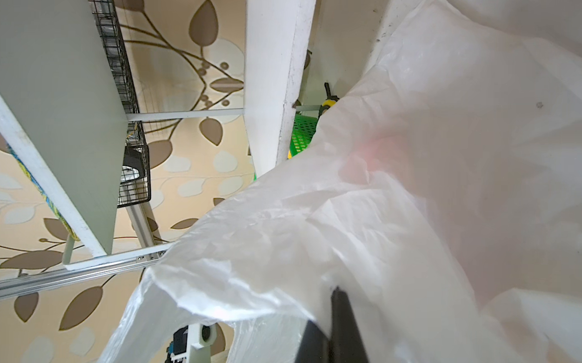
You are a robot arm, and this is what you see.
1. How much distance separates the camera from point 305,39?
184 mm.
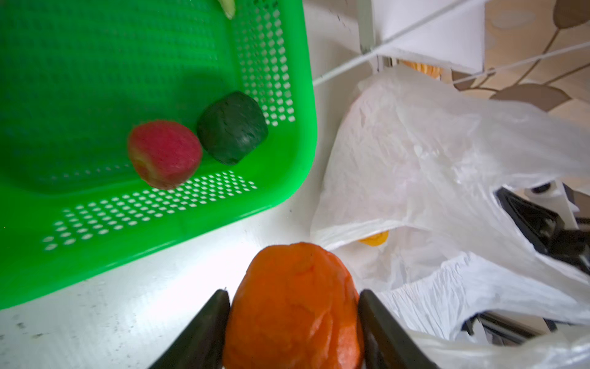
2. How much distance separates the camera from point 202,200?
158 mm.
